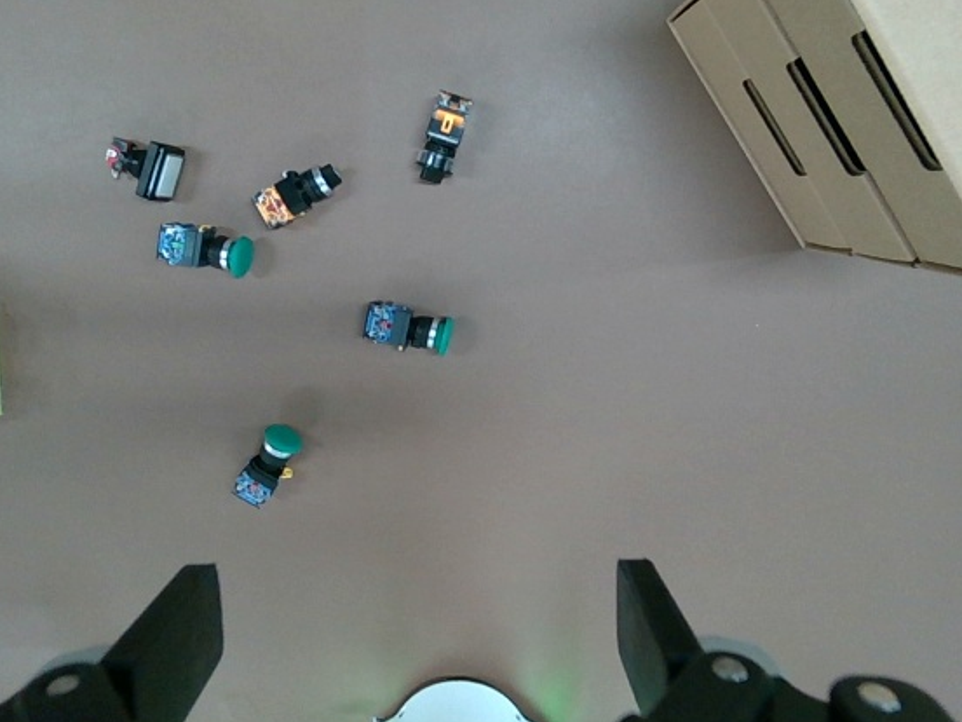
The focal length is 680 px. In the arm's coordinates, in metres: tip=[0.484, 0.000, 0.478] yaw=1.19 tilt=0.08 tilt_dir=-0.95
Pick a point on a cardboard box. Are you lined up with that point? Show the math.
Cardboard box: at (879, 82)
Spot straight below the gripper: (470, 295)
Error right in the picture: about 0.234 m
Error up in the picture: about 0.151 m
Picture right, in the arm's axes = (cos(yaw), sin(yaw)) = (cos(1.19), sin(1.19)) = (0.372, 0.928)
Picture up, in the arm's axes = (-sin(yaw), cos(yaw)) = (-0.928, 0.372)
Move = error right * picture right + error up * picture up = 0.234 * (0.372, 0.928) + 0.151 * (-0.928, 0.372) = (-0.053, 0.273) m
Target = tip + move = (0.484, 0.000) + (-0.053, 0.273) = (0.431, 0.273) m
Distance to move = sqrt((-0.053)^2 + 0.273^2) = 0.278 m
Lined up (within 0.02 m)? 0.278 >= 0.02, so no
